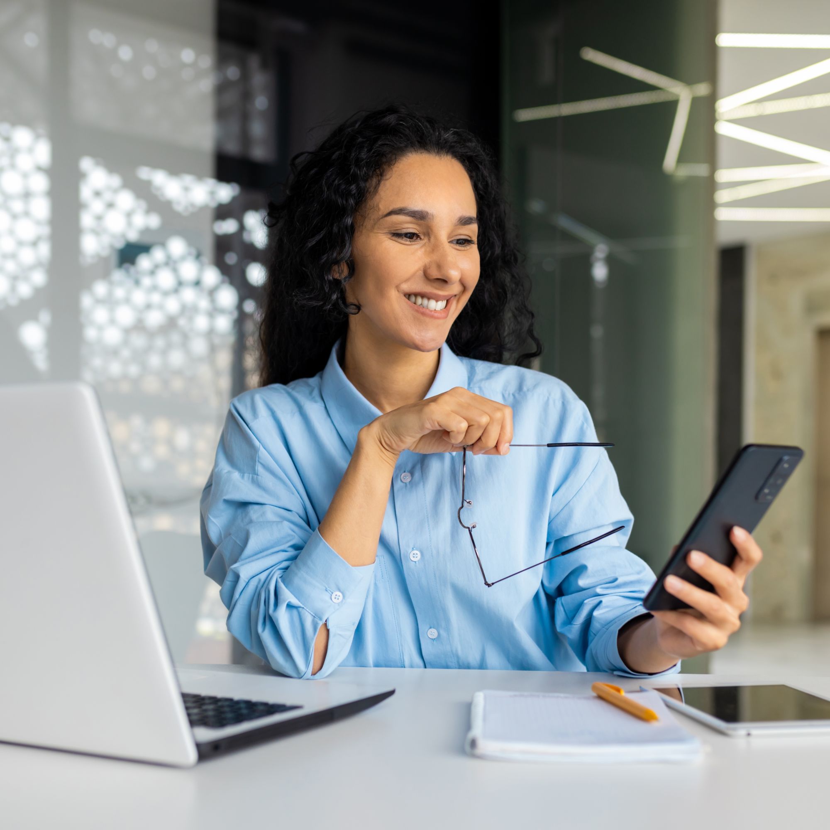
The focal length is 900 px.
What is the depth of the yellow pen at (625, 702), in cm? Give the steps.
Edge pixels: (593, 683), (658, 719)
Actual size across the view ≈ 7.8 cm
Size in pixels = sqrt((658 - 593)^2 + (719 - 683)^2) = 74 px
Distance from the camera = focal length * actual size / size in pixels = 900 * 7.8 / 74 = 94.9 cm
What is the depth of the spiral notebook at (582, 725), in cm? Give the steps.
Edge pixels: (465, 741), (698, 741)
Actual size across the view ≈ 21.6 cm
Size in pixels = 698 - 465 = 233 px
Distance from the camera = focal length * actual size / size in pixels = 900 * 21.6 / 233 = 83.4 cm
